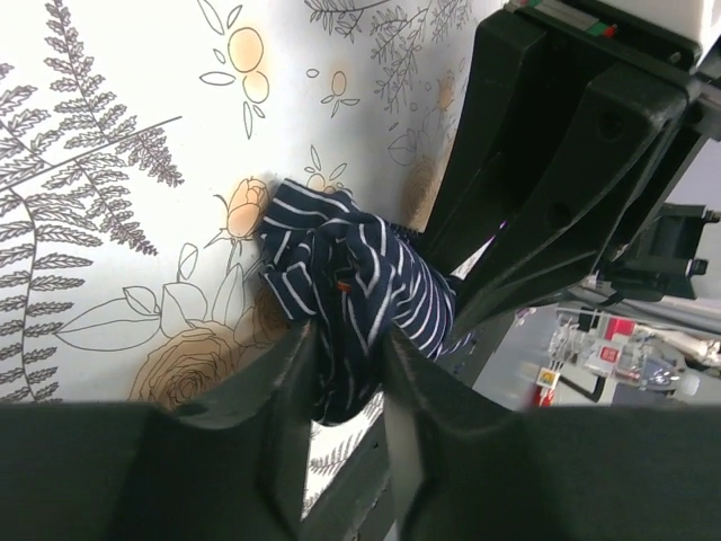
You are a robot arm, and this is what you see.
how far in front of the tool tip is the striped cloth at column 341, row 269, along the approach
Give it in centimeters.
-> 0.6 cm
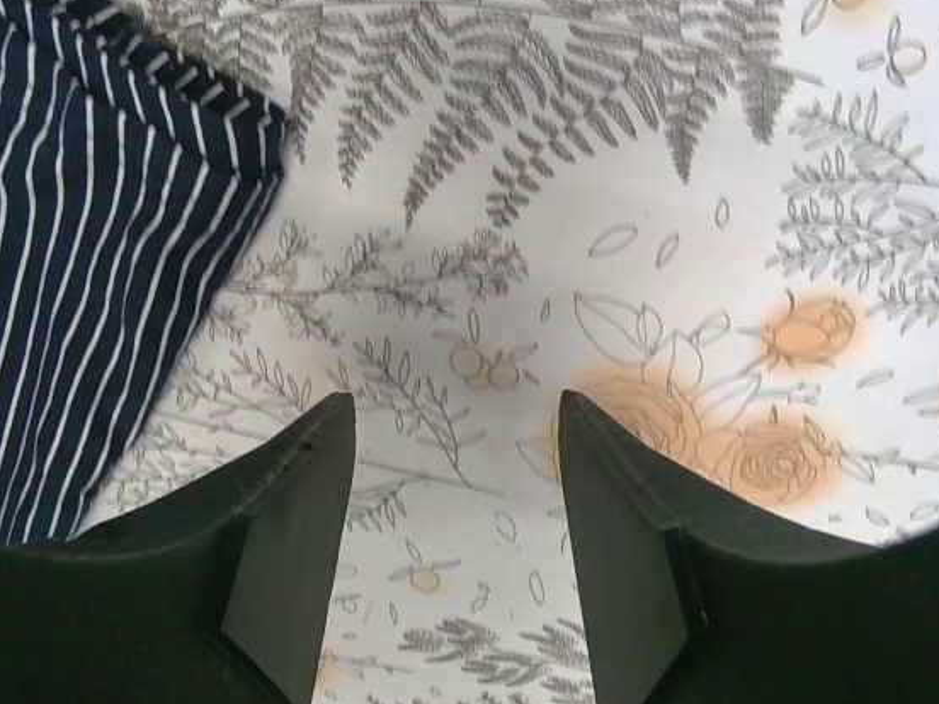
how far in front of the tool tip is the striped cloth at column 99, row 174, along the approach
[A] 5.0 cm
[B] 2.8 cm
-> [A]
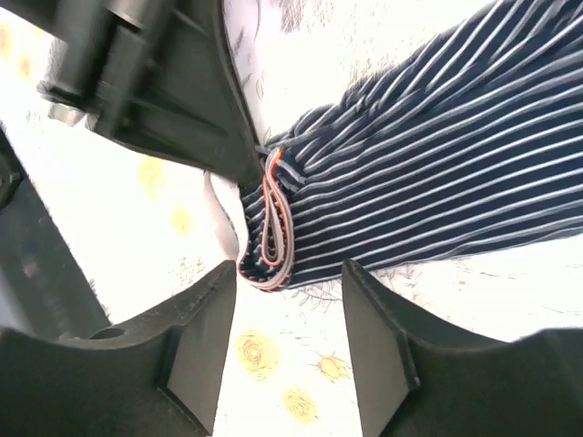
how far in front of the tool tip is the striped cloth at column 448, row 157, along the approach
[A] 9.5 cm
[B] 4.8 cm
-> [B]
